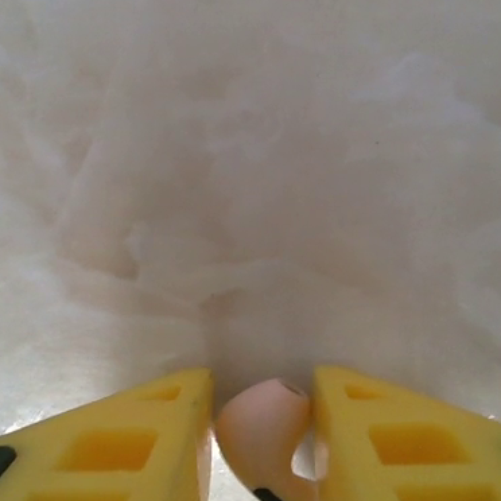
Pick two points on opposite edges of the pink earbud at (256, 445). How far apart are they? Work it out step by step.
Real span ≈ 1.4 cm
Endpoints: (219, 448), (300, 442)
Span in the image = √((300 − 219)² + (448 − 442)²) = 81 px
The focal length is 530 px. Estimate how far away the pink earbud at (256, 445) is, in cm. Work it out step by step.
Distance from the camera = focal length × real span ÷ span in the image = 530 × 1.4 ÷ 81 = 9.2 cm
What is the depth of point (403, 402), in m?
0.075
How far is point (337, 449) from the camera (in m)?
0.065
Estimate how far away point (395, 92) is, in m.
0.085
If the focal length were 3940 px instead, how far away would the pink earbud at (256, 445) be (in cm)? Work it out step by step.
Distance from the camera = focal length × real span ÷ span in the image = 3940 × 1.4 ÷ 81 = 68.1 cm
